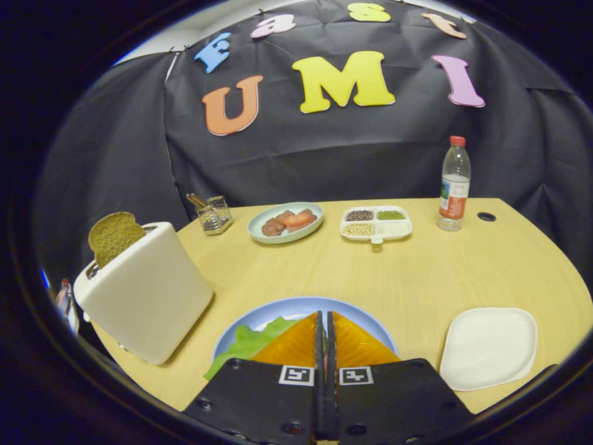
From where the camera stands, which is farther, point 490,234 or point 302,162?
point 302,162

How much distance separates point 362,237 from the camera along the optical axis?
390 millimetres

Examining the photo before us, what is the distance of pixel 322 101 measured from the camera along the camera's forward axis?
61.3 centimetres

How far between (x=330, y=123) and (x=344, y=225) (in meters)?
0.47

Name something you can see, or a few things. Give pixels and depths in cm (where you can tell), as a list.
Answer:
- red cap (458, 142): 26.3 cm
- bare white square tray (488, 347)
- wooden table (427, 272): 26.3 cm
- light blue plate (278, 309): 23.1 cm
- white toaster (142, 296)
- small wire holder (214, 214)

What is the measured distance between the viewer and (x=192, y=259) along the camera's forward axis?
465mm

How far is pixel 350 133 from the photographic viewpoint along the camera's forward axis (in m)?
0.63

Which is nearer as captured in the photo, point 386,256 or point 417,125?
point 386,256

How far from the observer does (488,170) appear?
0.48 metres

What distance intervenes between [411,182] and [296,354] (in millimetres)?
742

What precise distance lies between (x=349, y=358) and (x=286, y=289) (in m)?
0.24

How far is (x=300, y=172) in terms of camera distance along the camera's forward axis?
0.75 metres

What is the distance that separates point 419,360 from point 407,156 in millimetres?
731

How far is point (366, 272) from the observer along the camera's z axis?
306 mm

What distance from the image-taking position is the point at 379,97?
53.7 cm

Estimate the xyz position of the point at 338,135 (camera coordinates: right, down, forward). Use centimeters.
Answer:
(14.0, -36.5, 65.1)

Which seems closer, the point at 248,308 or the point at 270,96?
the point at 248,308

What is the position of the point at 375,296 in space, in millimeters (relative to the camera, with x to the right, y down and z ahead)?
(110, 124, 252)
